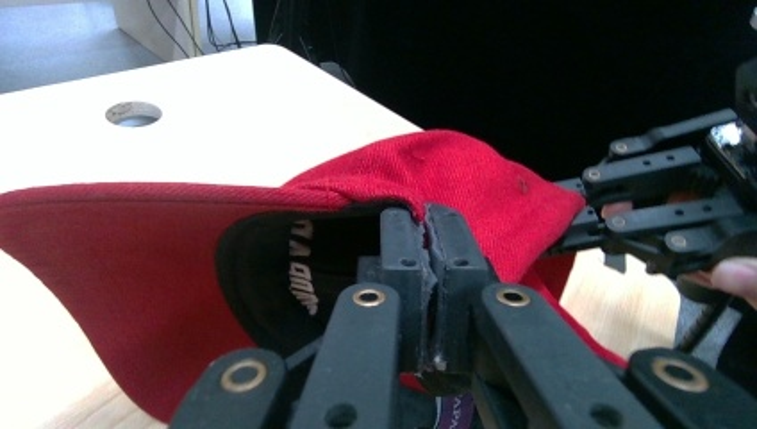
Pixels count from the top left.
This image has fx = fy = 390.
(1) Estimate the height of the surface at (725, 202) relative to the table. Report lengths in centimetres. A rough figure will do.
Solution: It's 16 centimeters up.
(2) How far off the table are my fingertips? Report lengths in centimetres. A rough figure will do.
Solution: I'd estimate 17 centimeters.
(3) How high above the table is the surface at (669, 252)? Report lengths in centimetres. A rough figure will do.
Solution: Its height is 14 centimeters.
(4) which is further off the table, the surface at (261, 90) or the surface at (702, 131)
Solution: It's the surface at (702, 131).
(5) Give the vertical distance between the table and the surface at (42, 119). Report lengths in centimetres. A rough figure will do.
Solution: Its height is 0 centimeters.
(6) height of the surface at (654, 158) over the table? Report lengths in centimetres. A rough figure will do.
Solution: It's 16 centimeters up.
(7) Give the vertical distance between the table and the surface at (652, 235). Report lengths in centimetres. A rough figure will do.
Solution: It's 14 centimeters up.
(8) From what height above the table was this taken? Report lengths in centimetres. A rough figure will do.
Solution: The camera is at 24 centimeters.
